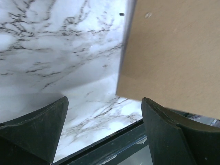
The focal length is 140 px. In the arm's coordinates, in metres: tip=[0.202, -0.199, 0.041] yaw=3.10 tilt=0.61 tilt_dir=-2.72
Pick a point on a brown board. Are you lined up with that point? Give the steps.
Brown board: at (172, 51)
Going straight down, the gripper lands at: (93, 87)
Gap right in the picture ≈ 0.082 m
Gap up in the picture ≈ 0.043 m
Picture right, in the arm's axes = (cos(yaw), sin(yaw)) = (cos(3.10), sin(3.10)) = (-0.999, 0.042)
Picture up, in the arm's axes = (-sin(yaw), cos(yaw)) = (-0.042, -0.999)
Move = gap right · picture right + gap up · picture up = 0.082 · (-0.999, 0.042) + 0.043 · (-0.042, -0.999) = (-0.084, -0.040) m
Goal = tip + move = (0.202, -0.199) + (-0.084, -0.040) = (0.118, -0.239) m
Distance to move = √((-0.084)² + (-0.040)²) = 0.093 m
Lined up (within 0.02 m)? 0.093 ≥ 0.02, so no
